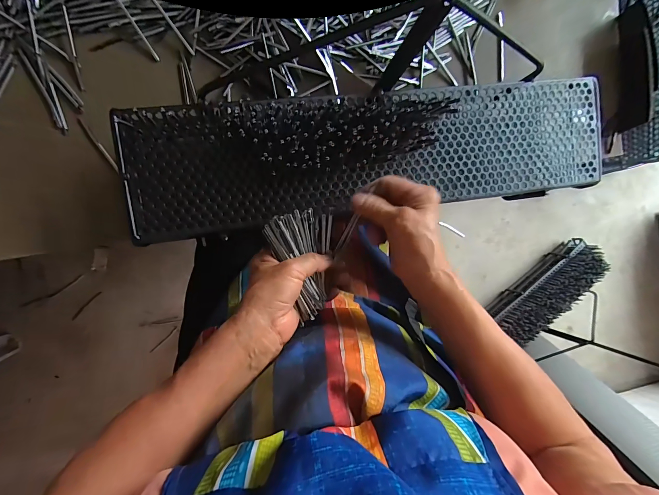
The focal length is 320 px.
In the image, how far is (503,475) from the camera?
7.61 inches

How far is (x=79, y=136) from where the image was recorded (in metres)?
0.41

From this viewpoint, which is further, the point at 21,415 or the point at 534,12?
the point at 21,415

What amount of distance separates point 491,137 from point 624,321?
4.184ft

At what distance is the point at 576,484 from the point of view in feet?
0.77

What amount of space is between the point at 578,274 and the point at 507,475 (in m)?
1.07

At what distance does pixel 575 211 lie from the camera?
1.15 meters

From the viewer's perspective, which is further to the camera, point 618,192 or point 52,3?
point 618,192

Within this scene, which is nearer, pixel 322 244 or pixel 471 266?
pixel 322 244

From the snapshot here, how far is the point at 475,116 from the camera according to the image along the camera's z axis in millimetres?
407

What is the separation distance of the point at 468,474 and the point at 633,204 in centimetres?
145.5

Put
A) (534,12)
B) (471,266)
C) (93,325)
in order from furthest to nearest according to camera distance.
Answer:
(471,266) > (93,325) > (534,12)

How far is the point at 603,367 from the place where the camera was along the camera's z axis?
1192 mm

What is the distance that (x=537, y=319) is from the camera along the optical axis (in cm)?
98.9

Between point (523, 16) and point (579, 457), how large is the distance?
0.62m

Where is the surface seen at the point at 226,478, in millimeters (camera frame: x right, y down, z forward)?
(-61, 137, 188)

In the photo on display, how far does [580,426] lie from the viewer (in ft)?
0.96

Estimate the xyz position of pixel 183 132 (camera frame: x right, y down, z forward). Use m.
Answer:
(-0.162, -0.128, 0.350)

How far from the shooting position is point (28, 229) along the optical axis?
420 millimetres

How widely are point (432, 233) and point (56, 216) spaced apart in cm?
47.8

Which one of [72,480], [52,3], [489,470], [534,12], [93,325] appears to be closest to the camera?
[489,470]

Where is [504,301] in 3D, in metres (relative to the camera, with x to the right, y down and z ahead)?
(0.587, 0.180, 1.059)

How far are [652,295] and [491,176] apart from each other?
1320mm
